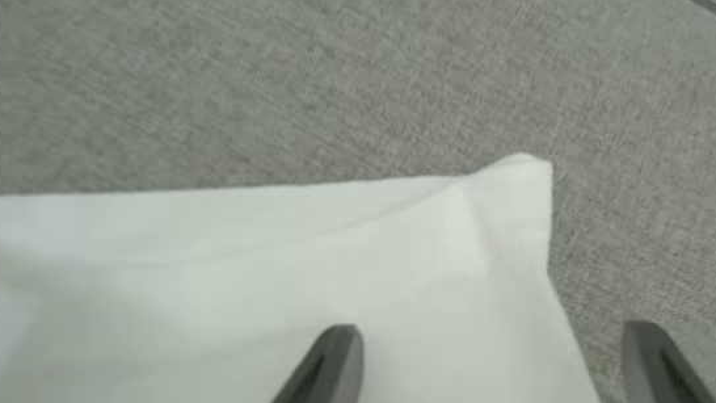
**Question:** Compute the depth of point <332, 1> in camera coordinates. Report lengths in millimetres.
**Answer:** 162 millimetres

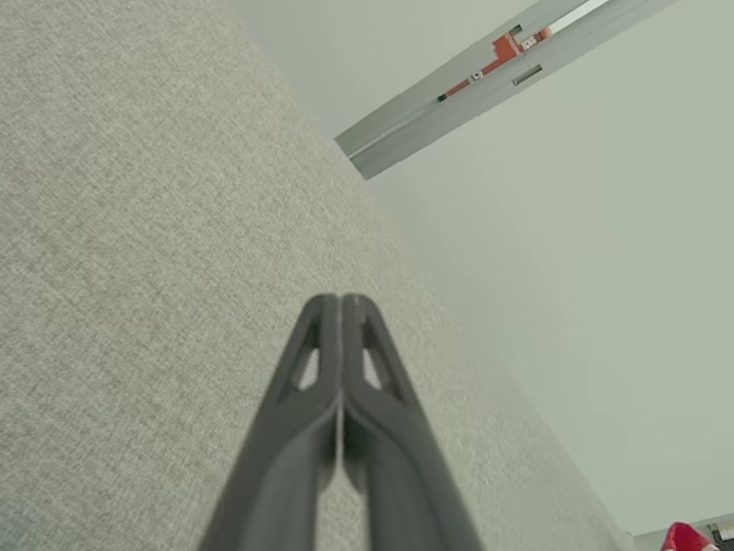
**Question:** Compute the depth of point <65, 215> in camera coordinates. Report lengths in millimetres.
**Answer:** 192 millimetres

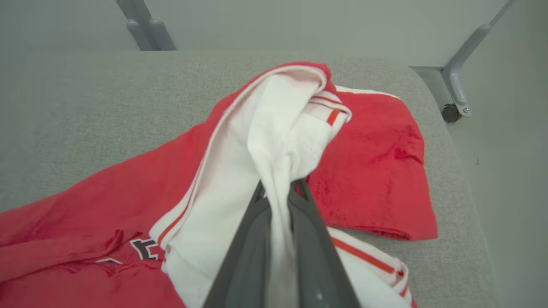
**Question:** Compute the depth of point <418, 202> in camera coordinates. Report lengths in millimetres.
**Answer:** 175 millimetres

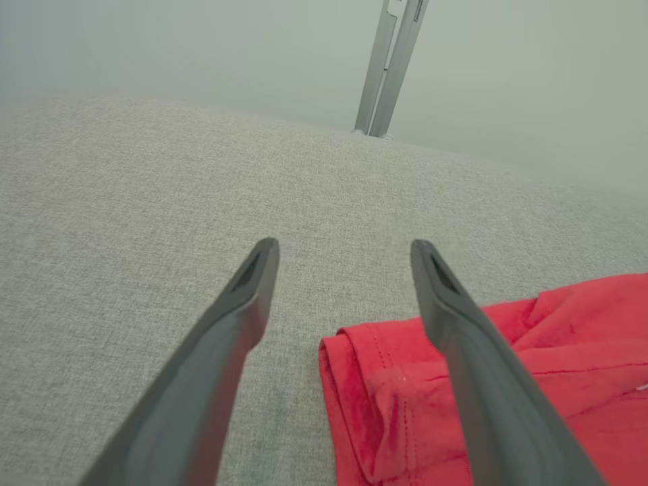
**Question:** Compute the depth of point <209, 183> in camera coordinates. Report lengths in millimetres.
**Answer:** 265 millimetres

